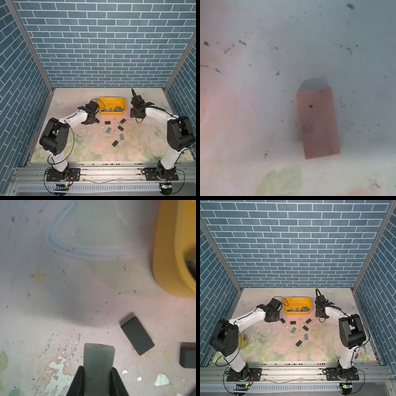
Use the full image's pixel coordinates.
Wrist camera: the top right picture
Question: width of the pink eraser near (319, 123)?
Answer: Approximately 25 mm.

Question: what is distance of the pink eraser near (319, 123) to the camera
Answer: That's 129 mm.

